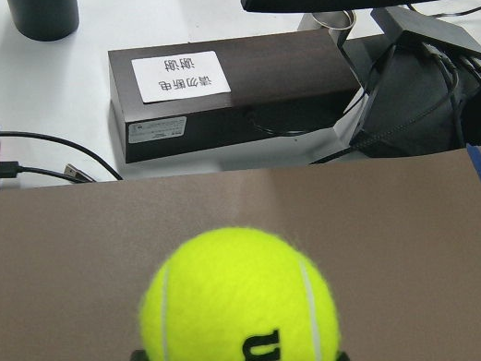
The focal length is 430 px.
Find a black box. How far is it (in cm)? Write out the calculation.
Pixel: (293, 84)
Edge pixels: (226, 40), (243, 141)
Size in the image = sqrt((243 - 226)**2 + (141 - 40)**2) = 102 px
Real size ~ 10.0 cm
Depth = focal length * real size / size in the image = 430 * 10.0 / 102 = 42.2 cm
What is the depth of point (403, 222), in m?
0.319
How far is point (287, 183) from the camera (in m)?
0.326
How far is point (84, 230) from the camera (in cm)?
29.2
